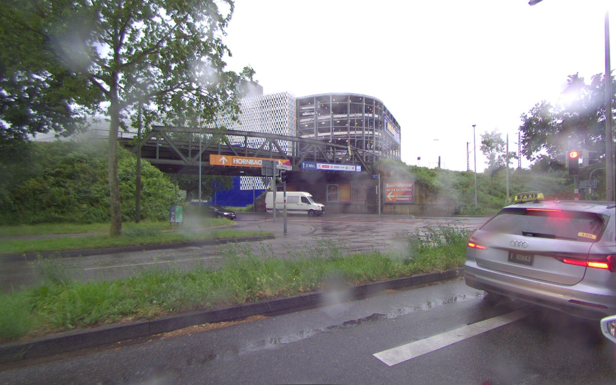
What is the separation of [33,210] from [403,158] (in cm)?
3944

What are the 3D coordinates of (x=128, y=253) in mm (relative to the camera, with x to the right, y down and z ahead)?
(-6056, 1868, 10509)

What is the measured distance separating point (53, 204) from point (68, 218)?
173 cm

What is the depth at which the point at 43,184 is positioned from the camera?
20712mm

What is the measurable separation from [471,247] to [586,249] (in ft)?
4.10

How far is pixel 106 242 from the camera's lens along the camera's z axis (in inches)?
399

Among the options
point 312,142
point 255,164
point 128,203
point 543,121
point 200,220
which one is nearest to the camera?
point 200,220

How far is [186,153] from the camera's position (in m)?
32.1

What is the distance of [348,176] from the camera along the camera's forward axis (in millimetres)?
45056

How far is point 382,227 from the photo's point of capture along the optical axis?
1801cm

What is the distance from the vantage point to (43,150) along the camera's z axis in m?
23.6

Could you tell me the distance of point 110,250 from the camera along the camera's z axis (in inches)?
392

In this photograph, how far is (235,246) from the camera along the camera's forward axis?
13.0m

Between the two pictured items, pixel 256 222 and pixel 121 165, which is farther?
pixel 121 165

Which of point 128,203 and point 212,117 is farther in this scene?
point 128,203

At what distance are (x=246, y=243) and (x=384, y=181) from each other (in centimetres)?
3064

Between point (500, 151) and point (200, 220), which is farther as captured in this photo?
point (500, 151)

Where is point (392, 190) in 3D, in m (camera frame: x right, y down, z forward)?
(10.61, -0.50, 40.80)

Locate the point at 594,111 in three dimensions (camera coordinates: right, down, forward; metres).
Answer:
(46.65, -13.05, 51.77)

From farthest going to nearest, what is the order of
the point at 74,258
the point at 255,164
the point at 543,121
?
the point at 543,121
the point at 255,164
the point at 74,258

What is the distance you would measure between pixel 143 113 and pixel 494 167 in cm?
4723

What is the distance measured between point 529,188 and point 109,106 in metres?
59.5

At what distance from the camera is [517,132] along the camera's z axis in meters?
60.7
